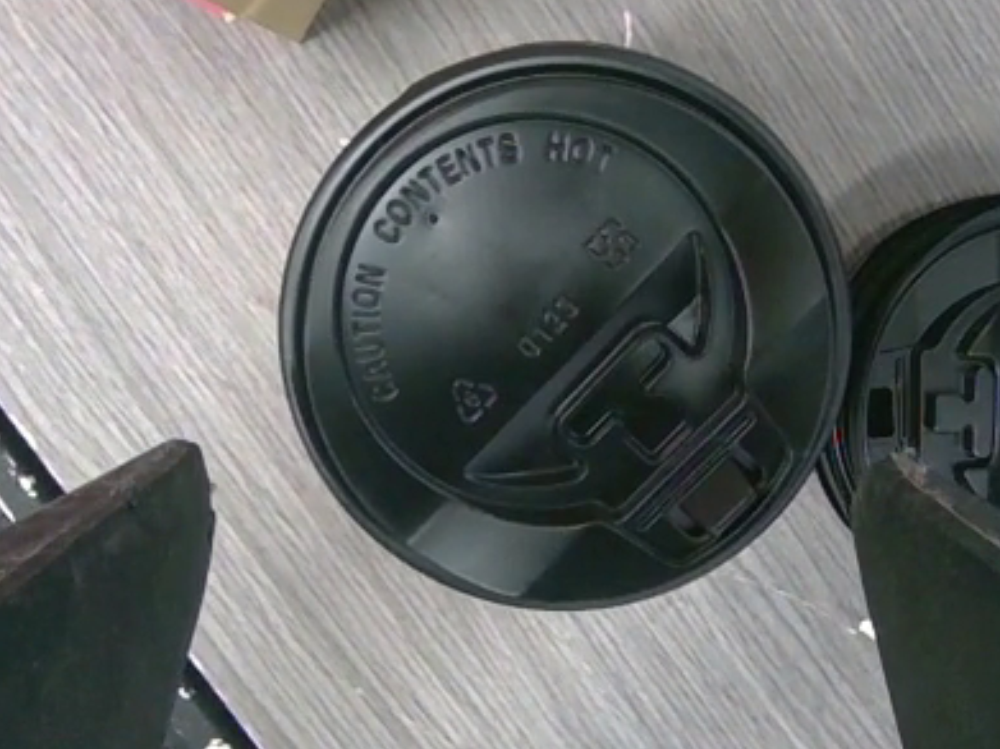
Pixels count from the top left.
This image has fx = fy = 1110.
Prompt: To grasp the lid at pixel (569, 323), what opening width is needed?
Response: 8.4 cm.

